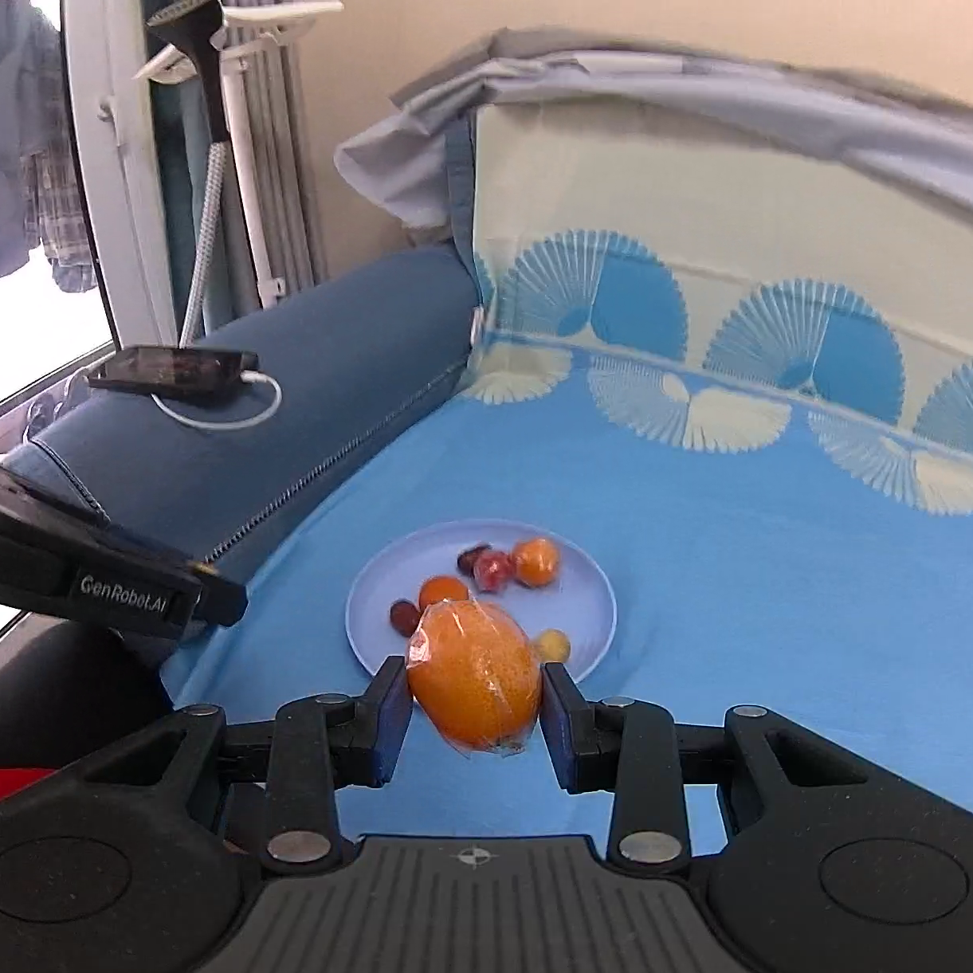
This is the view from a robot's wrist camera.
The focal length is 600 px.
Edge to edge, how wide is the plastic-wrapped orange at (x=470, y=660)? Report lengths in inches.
I'd put it at 1.1 in.
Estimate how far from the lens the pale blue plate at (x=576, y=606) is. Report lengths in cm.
About 45.3 cm from the camera.
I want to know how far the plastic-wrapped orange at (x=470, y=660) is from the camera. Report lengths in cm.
Roughly 12.2 cm from the viewpoint.
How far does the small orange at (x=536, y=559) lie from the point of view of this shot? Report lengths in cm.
Roughly 46.2 cm.
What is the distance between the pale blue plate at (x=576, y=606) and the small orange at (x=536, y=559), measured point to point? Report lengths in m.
roughly 0.048 m
